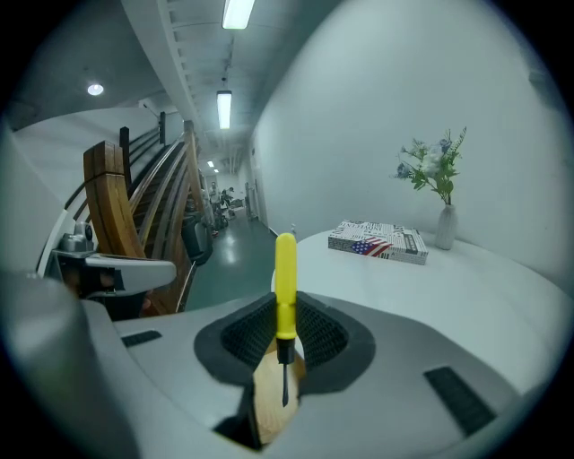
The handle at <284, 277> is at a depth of 108mm.
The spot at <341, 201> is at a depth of 791mm.
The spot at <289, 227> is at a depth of 1709mm.
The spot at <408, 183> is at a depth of 408mm.
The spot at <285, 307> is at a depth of 102mm.
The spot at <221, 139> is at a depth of 2881mm.
